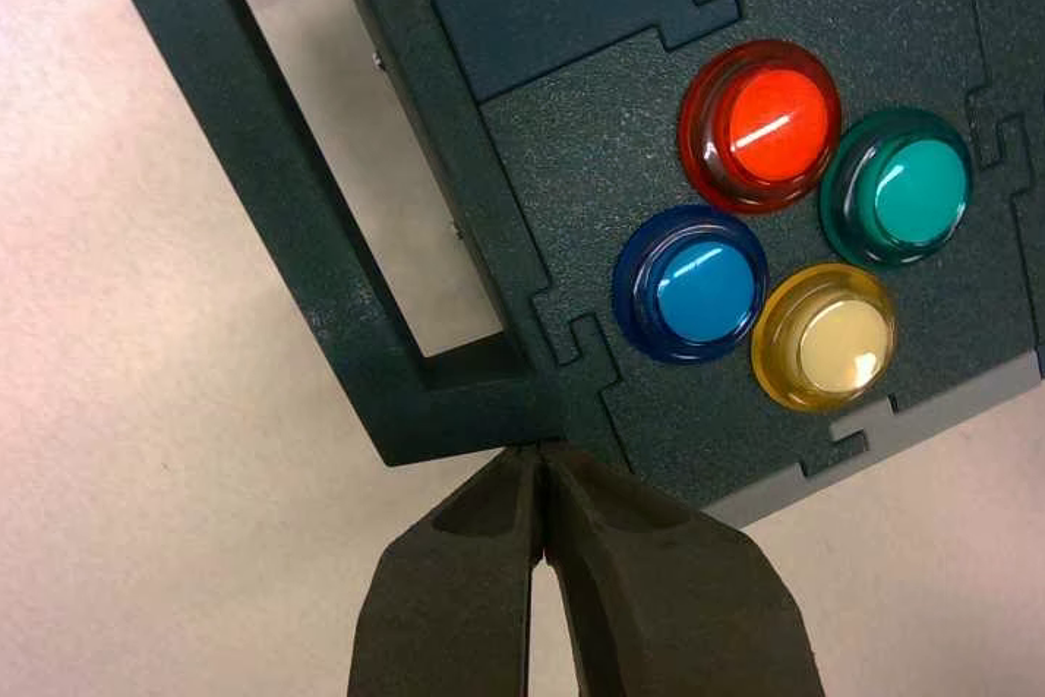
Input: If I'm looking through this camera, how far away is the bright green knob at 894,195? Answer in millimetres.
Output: 122 millimetres
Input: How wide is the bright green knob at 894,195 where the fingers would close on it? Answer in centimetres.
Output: 2.8 centimetres
